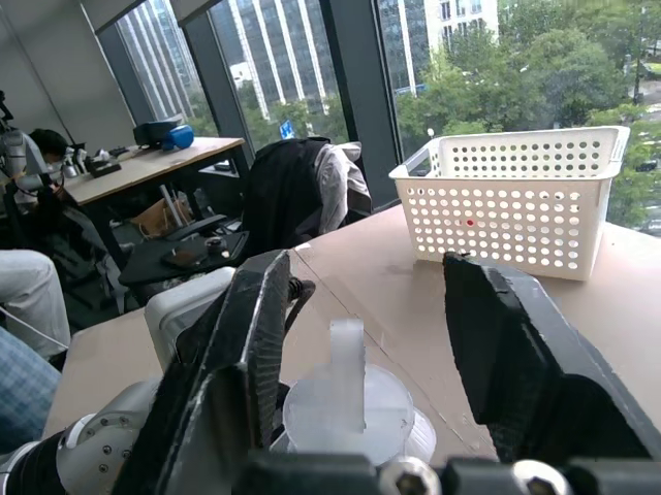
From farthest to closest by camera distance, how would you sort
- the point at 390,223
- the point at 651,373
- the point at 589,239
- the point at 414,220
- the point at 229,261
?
the point at 229,261 → the point at 390,223 → the point at 414,220 → the point at 589,239 → the point at 651,373

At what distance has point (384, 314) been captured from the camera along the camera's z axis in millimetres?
488

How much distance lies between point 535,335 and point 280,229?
1.03 meters

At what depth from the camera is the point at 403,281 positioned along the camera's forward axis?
0.54m

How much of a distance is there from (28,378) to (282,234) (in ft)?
2.05

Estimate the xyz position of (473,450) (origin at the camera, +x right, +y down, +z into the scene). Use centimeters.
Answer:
(11.6, 15.5, 31.2)

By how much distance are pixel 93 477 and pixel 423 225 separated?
0.43m

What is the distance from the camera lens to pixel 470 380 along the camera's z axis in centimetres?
8.4

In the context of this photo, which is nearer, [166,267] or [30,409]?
[30,409]

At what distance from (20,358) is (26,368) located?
0.02m

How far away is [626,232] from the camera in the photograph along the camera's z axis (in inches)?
19.21

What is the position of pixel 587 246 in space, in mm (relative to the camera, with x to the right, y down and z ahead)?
(274, -3, 417)

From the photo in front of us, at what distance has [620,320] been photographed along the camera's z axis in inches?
14.96

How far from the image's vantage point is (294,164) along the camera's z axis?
1.04 meters

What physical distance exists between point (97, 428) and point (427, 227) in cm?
41.9

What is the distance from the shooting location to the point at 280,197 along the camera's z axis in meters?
1.06

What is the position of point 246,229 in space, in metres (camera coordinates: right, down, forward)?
(-0.214, -0.057, 1.143)

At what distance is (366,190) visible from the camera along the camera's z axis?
107.3cm

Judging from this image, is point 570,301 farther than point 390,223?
No

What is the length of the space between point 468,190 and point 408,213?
0.09 metres

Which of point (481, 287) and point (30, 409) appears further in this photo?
point (30, 409)

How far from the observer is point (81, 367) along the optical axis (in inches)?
21.82

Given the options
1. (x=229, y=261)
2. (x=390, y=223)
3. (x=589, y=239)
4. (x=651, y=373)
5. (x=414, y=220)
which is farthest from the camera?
(x=229, y=261)
